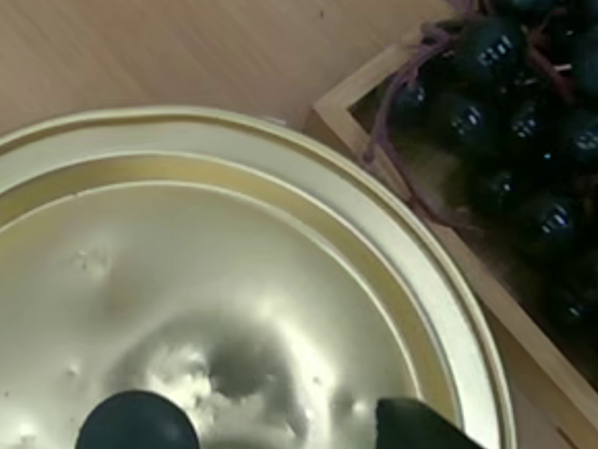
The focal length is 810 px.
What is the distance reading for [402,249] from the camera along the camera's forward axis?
0.202m

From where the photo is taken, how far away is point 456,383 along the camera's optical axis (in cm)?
19.3

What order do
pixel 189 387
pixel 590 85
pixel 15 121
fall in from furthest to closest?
pixel 15 121
pixel 590 85
pixel 189 387

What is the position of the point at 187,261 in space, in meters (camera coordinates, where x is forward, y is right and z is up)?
(0.195, -0.028, -0.009)

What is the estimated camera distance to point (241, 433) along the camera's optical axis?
0.600 ft

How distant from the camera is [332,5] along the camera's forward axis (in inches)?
11.74

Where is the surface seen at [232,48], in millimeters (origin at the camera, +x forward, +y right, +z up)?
(290, -24, 63)

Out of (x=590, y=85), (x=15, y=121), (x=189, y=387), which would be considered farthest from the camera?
(x=15, y=121)

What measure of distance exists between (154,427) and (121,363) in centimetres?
3.2

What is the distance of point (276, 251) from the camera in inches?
7.82

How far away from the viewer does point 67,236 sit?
0.196 m

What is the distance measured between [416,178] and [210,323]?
106mm

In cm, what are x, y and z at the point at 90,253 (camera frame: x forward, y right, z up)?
(19.5, -5.2, -0.7)

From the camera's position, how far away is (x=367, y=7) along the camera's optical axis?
29.9 centimetres

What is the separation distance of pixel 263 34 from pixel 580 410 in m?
0.164

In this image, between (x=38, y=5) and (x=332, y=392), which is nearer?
(x=332, y=392)

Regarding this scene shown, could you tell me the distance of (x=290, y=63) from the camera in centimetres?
29.1

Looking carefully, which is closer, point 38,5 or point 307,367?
point 307,367

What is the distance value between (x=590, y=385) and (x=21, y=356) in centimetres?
17.9

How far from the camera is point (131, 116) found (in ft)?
0.657

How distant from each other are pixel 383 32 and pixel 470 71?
0.221ft
